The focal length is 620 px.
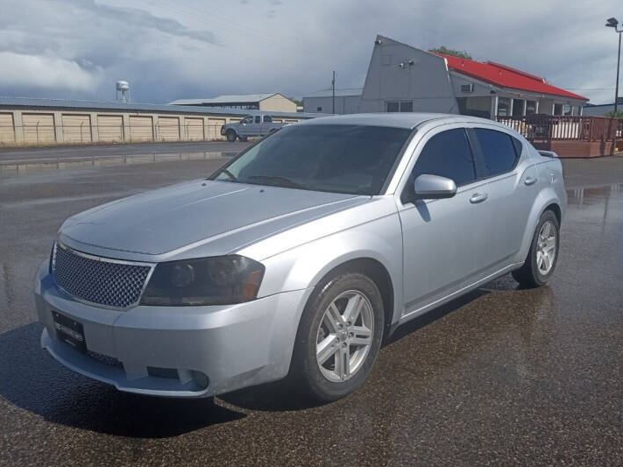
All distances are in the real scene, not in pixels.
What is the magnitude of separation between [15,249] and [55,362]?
4071 mm

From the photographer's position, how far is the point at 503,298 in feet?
18.6

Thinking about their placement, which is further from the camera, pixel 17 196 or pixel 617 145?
pixel 617 145

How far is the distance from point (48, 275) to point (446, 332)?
2.83 meters

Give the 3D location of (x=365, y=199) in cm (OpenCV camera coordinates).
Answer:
(34, -21, 390)

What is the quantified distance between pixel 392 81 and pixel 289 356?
1472 inches

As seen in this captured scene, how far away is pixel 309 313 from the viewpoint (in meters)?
3.31

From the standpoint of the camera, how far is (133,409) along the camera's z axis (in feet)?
11.6

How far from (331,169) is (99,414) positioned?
2187 millimetres

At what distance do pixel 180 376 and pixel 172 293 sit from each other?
1.33ft

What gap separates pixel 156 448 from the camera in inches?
122

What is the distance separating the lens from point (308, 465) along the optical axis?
293 centimetres

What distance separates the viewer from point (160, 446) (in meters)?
3.12

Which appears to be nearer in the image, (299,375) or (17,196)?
(299,375)

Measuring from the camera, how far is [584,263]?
276 inches

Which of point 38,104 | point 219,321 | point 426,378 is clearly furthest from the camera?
point 38,104

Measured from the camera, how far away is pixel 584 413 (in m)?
3.41

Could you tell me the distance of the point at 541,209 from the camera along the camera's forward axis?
565 centimetres

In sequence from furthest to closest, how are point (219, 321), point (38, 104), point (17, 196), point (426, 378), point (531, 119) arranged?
point (38, 104) → point (531, 119) → point (17, 196) → point (426, 378) → point (219, 321)

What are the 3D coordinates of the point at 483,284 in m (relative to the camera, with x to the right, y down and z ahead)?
(1.37, 0.41, 4.96)

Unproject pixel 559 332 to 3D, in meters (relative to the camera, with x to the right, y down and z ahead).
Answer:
(1.90, 0.76, 4.74)

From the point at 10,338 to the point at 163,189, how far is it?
156 centimetres

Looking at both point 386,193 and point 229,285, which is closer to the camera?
point 229,285
